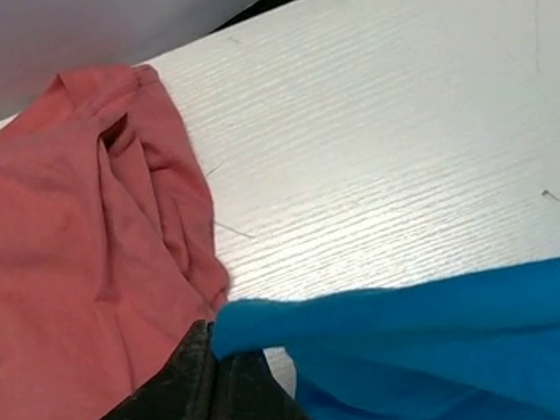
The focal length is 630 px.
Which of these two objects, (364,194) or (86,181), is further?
(364,194)

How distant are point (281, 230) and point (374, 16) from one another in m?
0.144

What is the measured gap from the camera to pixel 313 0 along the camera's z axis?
401mm

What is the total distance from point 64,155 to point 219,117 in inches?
4.09

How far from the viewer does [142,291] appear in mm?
326

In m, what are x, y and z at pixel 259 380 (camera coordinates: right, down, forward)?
(-0.003, 0.028, 0.102)

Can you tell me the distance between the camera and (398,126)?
38.2 cm

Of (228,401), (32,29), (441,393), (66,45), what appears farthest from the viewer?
(66,45)

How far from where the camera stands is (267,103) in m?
0.388

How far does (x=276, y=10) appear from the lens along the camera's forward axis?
400 mm

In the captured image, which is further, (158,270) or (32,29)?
(32,29)

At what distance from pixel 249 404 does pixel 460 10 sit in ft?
1.173

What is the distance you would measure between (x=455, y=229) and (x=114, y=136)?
19.9cm

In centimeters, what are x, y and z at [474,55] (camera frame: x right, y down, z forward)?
(11.6, -9.2, 39.0)

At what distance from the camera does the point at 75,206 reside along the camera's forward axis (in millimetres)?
323

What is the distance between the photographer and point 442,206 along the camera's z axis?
37.1 cm

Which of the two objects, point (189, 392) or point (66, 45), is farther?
point (66, 45)

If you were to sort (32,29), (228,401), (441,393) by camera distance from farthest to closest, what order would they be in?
(32,29), (441,393), (228,401)

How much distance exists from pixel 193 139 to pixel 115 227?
0.090m

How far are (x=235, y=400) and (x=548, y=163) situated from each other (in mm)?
329

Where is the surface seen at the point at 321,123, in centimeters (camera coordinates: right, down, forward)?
(2.4, -5.1, 38.4)

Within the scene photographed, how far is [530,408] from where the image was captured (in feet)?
0.999

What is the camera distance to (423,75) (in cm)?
38.8
